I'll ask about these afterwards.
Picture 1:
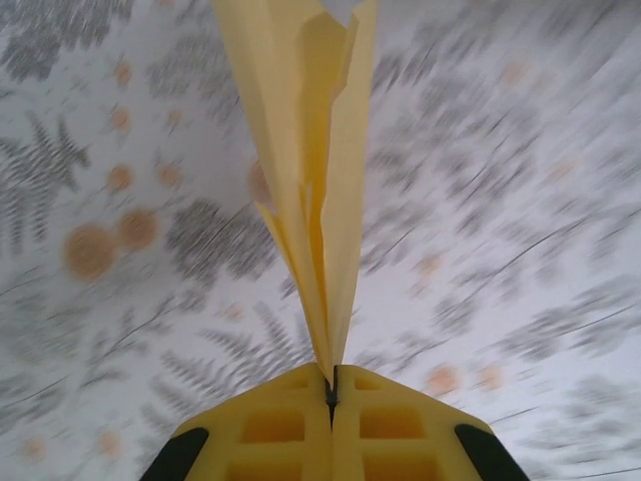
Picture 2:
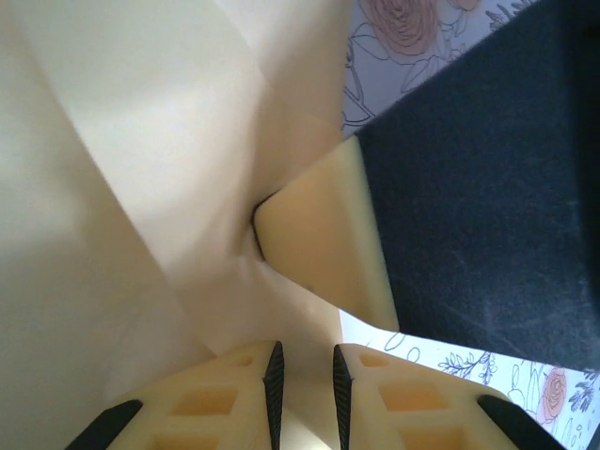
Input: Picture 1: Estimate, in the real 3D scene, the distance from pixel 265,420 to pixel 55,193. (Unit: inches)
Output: It comes to 11.4 inches.
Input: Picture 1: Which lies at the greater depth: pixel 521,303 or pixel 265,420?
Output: Pixel 521,303, by depth.
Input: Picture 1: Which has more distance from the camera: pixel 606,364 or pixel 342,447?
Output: Pixel 606,364 is the farther one.
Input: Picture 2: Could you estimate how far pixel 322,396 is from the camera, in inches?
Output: I'd say 4.1 inches.
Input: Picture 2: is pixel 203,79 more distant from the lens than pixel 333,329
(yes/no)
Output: No
